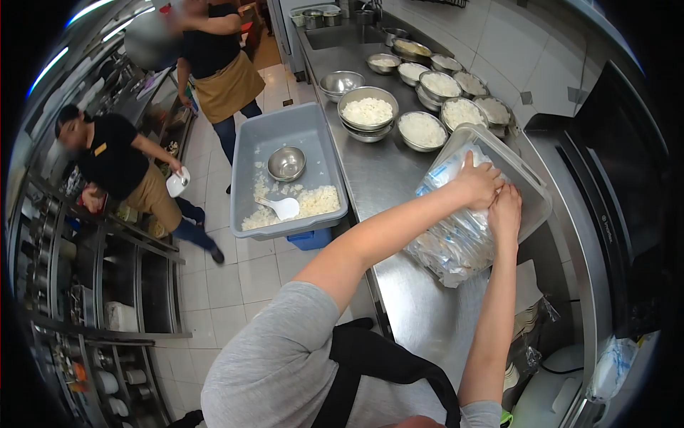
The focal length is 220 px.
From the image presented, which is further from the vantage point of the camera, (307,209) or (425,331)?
(307,209)

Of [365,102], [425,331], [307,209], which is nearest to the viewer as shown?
[425,331]

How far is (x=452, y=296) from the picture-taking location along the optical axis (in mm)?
496

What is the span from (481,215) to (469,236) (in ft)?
0.169

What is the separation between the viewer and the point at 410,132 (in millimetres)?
626

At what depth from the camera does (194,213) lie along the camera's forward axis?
141.6 cm

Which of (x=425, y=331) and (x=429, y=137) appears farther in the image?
(x=429, y=137)

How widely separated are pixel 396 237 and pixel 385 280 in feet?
0.822

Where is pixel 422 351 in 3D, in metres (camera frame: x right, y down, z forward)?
(0.198, 0.317, 0.445)

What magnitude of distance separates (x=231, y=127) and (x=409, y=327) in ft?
4.892

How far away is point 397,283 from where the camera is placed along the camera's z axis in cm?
52.0

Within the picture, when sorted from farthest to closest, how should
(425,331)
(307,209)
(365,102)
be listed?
(307,209) > (365,102) > (425,331)

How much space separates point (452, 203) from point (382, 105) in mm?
423

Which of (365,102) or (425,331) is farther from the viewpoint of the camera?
(365,102)

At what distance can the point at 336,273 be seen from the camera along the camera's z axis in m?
0.273

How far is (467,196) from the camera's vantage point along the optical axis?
12.38 inches

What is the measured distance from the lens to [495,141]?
0.266 m

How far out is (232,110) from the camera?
3.799 feet

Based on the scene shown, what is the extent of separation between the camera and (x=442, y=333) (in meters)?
0.459

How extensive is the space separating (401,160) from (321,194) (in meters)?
0.317

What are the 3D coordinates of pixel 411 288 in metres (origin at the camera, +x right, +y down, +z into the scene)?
(0.172, 0.164, 0.512)

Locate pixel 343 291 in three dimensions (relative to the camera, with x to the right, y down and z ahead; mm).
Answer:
(1, 84, 262)

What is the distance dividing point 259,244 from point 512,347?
148.8cm
